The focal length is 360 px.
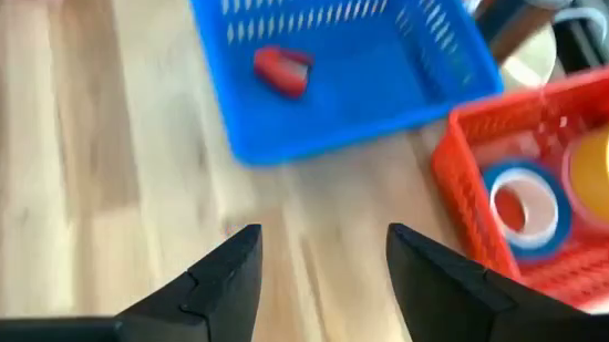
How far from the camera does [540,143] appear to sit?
0.816 ft

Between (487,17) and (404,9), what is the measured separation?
0.055m

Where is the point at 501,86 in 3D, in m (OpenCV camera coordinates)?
(0.107, -0.046, 0.196)

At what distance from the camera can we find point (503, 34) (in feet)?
0.713

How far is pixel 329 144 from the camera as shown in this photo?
0.579 ft

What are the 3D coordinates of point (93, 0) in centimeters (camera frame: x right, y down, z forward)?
(-14.9, -12.0, 24.8)

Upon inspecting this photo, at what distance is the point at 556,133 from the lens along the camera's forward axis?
25.3 centimetres

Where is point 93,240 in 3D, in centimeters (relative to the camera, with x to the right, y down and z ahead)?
(-12.4, 4.1, 20.4)

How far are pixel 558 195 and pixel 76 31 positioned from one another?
12.90 inches

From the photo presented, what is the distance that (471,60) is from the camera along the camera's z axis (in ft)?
0.682

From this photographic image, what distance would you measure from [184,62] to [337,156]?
122 mm

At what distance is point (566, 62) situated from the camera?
26.8 cm

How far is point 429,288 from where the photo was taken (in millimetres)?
79

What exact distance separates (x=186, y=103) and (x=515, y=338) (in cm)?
22.3

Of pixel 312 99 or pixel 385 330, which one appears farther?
pixel 312 99

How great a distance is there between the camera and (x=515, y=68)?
25.1cm

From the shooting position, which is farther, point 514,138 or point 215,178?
point 514,138

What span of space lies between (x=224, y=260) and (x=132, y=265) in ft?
0.502

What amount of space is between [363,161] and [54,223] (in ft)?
0.633

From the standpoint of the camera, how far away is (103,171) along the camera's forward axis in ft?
0.709

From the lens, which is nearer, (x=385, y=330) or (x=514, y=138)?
(x=385, y=330)
